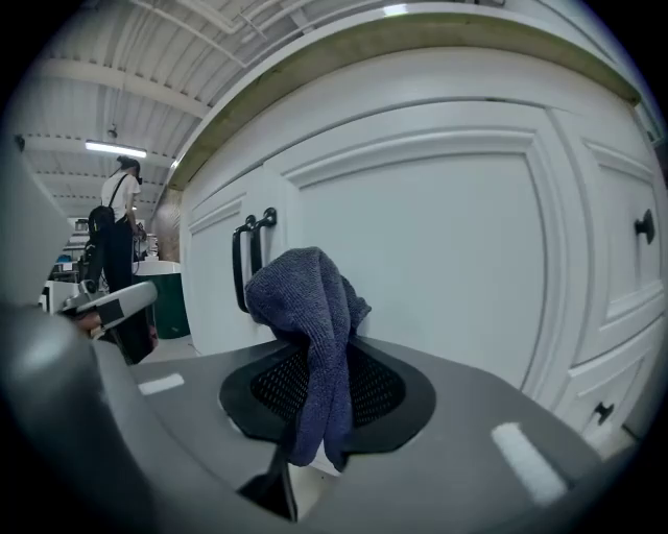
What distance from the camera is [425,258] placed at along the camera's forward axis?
0.321ft

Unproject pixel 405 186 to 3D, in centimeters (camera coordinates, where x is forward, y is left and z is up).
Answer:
(9.9, -5.0, 5.4)

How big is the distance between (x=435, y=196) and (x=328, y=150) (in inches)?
3.69

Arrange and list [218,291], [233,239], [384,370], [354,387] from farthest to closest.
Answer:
[218,291] → [233,239] → [354,387] → [384,370]

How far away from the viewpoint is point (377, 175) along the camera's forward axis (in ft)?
0.350

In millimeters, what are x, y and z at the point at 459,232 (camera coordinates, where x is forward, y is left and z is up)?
(87, -83, 20)

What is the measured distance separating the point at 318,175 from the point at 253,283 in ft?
0.332

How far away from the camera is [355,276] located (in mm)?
119

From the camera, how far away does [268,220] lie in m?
0.139

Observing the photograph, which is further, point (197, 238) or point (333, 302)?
point (197, 238)

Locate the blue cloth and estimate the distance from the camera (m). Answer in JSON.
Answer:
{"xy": [308, 323], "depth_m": 0.083}

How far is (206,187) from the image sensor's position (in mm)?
218

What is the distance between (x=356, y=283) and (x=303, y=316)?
51 millimetres

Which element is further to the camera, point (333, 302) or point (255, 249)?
point (255, 249)

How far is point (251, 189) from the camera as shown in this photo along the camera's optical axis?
164mm

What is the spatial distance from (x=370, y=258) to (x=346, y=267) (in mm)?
20

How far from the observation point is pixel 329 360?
81 mm

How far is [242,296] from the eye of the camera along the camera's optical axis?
5.83 inches
